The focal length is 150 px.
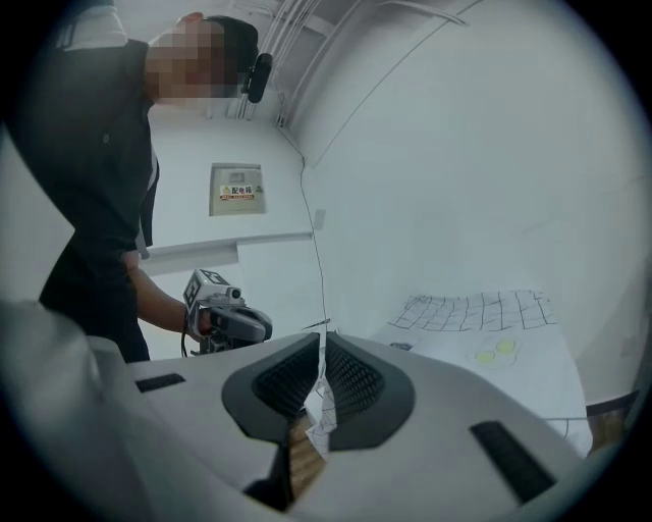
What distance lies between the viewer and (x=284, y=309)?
3.741 ft

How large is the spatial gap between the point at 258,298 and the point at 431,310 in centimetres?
109.2

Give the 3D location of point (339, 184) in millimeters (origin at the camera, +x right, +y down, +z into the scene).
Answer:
(99, -599, 1137)

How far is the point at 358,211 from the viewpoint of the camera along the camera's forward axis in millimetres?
1028

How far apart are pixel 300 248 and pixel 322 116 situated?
1303 millimetres

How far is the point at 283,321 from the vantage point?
3.649ft

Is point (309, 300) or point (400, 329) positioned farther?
point (309, 300)

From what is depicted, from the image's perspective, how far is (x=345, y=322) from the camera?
125.6 cm

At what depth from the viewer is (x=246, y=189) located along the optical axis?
3.905 ft

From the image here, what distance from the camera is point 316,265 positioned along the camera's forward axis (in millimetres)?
1364

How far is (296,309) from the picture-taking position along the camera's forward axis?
1.183 meters

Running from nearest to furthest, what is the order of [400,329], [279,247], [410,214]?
[400,329] → [410,214] → [279,247]

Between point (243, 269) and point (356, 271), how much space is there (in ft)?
2.734

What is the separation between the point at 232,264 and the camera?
3.640ft

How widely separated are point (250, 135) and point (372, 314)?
2100 mm

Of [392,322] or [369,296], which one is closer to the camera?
[392,322]

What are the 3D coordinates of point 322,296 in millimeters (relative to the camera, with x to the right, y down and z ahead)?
(-41, 314, 1315)
